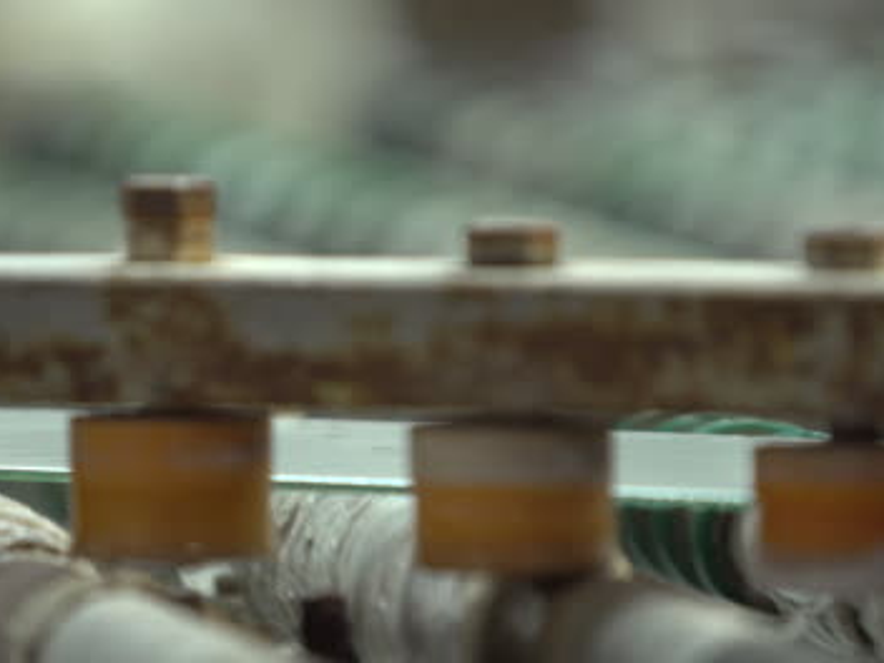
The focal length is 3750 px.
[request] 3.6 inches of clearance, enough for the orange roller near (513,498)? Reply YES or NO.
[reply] YES
